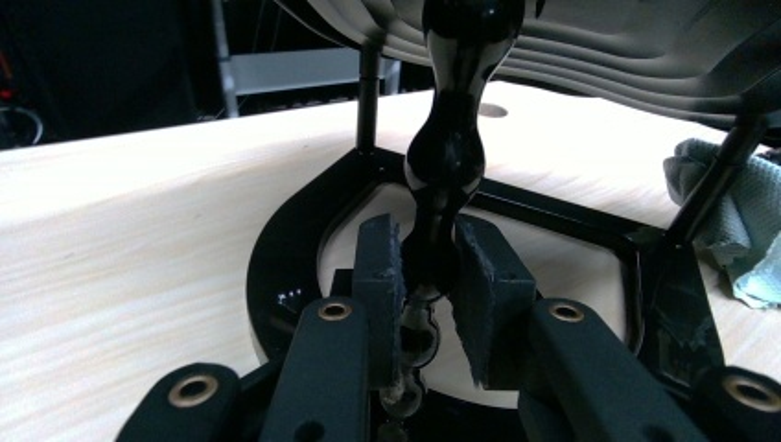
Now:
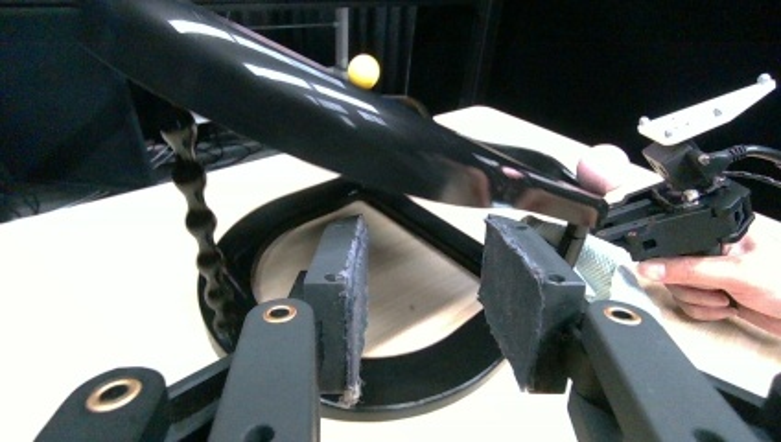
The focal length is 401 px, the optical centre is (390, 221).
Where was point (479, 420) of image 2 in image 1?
hidden
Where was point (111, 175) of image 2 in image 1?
hidden
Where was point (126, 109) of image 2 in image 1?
[179, 72]
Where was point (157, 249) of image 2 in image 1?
[204, 179]
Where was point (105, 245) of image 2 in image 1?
[149, 171]
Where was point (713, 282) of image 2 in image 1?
out of view
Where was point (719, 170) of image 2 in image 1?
out of view
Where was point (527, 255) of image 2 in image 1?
on the gripper
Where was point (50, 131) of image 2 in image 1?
[107, 92]
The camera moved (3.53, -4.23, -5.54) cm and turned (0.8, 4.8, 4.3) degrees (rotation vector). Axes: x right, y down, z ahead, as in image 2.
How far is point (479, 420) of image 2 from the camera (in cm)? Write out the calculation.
Match in image 1: hidden, so can't triangulate
Estimated depth ≈ 25.1 cm
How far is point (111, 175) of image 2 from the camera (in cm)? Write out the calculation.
Match in image 1: hidden, so can't triangulate
Estimated depth ≈ 136.7 cm
